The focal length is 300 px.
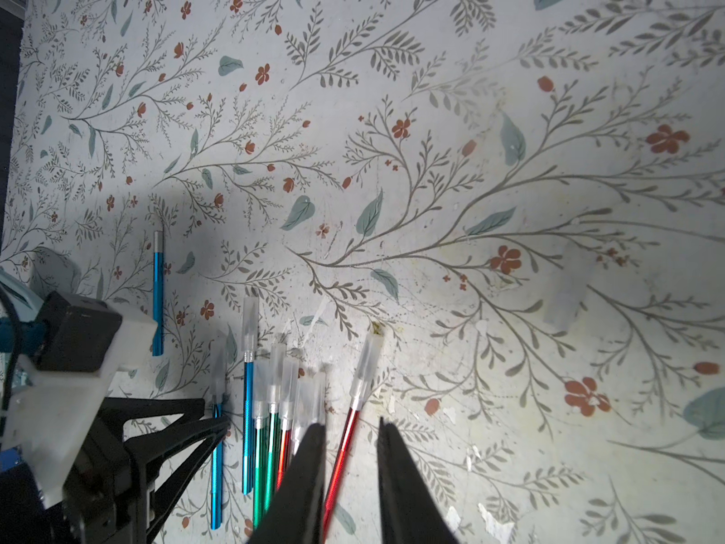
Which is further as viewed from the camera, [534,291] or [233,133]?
[233,133]

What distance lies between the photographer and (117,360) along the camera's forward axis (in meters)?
0.16

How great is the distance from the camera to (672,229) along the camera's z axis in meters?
0.15

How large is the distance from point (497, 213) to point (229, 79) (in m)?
0.26

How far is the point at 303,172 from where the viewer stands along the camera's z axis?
23.9 cm

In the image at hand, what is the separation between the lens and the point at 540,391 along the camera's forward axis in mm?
169

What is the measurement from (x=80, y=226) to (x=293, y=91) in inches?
12.77

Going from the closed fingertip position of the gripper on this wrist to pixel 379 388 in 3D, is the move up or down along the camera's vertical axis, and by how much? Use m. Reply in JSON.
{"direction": "down", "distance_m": 0.023}

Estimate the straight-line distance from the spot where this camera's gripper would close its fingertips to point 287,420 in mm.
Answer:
146

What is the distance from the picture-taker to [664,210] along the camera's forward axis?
0.502ft

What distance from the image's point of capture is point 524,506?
16.9 centimetres

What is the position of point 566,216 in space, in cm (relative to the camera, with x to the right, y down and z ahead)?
(11.1, -2.8, 16.9)

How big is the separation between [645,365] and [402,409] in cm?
12.8

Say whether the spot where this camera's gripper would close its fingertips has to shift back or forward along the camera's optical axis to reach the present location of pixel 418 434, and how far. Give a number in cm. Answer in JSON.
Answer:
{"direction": "forward", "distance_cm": 9.8}

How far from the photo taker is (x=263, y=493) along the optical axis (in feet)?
0.76

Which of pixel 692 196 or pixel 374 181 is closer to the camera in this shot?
pixel 692 196

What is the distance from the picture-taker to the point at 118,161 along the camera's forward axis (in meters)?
0.34

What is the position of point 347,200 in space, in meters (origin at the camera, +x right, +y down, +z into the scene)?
(-0.011, -0.049, 0.222)

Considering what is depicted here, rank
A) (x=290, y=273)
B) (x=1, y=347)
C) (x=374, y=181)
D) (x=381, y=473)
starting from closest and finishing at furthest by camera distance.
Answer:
(x=381, y=473) < (x=1, y=347) < (x=374, y=181) < (x=290, y=273)

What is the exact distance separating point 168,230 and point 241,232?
97 mm

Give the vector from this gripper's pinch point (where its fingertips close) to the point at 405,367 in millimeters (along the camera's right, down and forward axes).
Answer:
(29, 9, 103)

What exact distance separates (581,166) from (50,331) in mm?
282

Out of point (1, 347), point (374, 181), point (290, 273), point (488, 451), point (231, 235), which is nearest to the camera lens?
point (1, 347)

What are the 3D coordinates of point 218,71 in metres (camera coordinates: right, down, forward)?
(-0.138, -0.178, 0.283)

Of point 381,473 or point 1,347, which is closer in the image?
point 381,473

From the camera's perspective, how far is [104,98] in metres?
0.36

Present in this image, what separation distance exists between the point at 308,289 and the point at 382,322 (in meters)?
0.06
